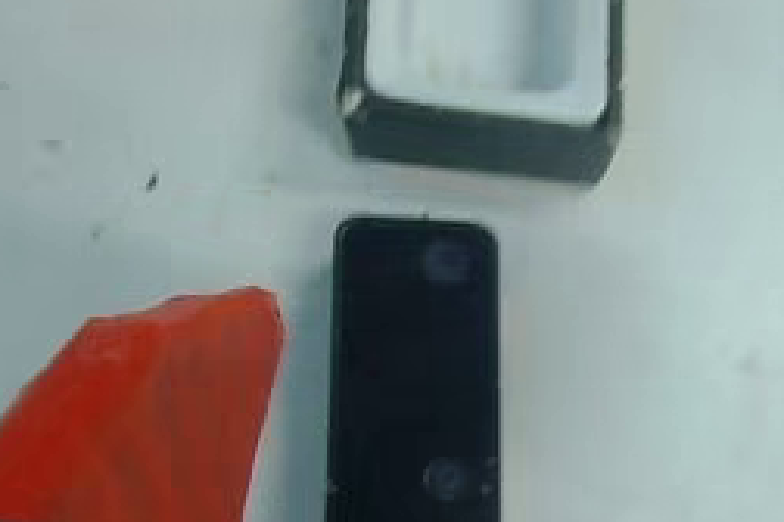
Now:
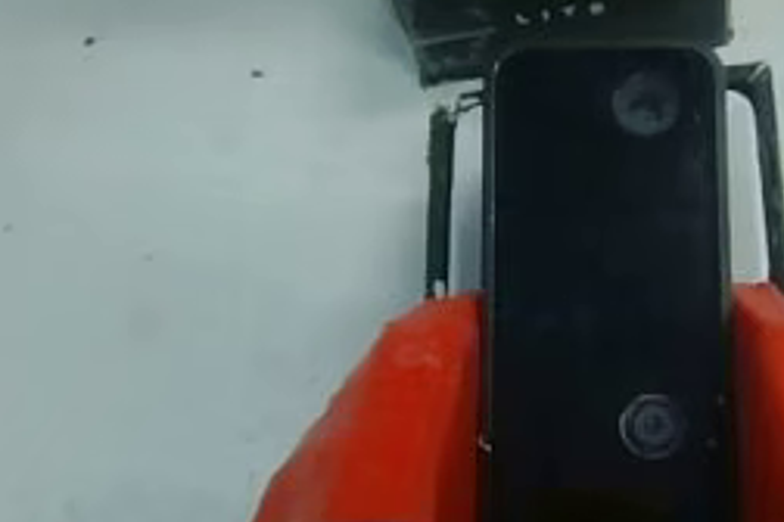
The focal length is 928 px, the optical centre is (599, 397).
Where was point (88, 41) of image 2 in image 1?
out of view
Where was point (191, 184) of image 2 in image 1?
out of view
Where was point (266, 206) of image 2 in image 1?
out of view
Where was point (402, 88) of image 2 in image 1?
out of view
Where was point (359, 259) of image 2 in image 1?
out of view
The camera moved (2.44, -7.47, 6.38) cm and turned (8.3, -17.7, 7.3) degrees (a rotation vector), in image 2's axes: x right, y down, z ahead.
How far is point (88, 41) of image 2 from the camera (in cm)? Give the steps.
In image 1: out of view, so can't triangulate
Depth by eye ≈ 17.3 cm
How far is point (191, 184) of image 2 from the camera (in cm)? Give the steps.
In image 1: out of view, so can't triangulate
Depth by eye ≈ 15.9 cm
